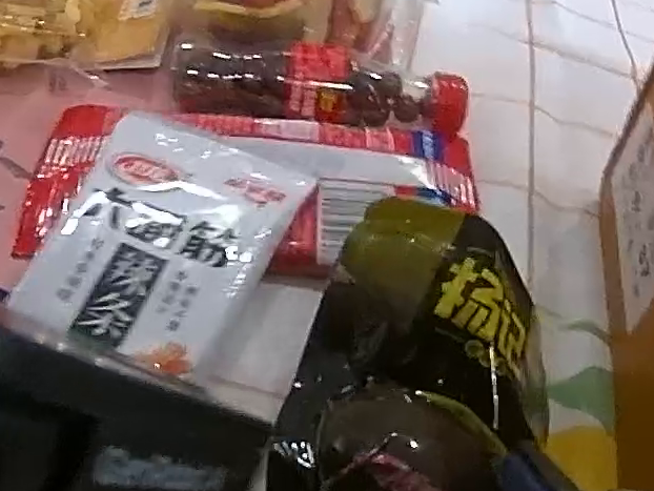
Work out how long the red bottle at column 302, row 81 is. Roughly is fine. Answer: Somewhere around 10 cm.
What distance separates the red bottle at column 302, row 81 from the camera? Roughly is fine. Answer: Estimated at 25 cm.
